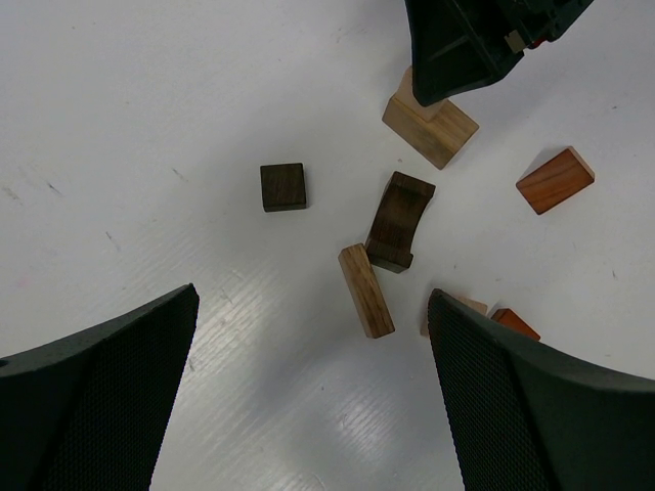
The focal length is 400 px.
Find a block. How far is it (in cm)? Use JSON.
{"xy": [565, 174], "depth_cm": 28.2}
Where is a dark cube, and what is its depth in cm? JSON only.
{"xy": [282, 181], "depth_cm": 27.5}
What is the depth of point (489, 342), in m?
0.09
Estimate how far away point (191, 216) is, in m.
0.28
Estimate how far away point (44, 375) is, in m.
0.07
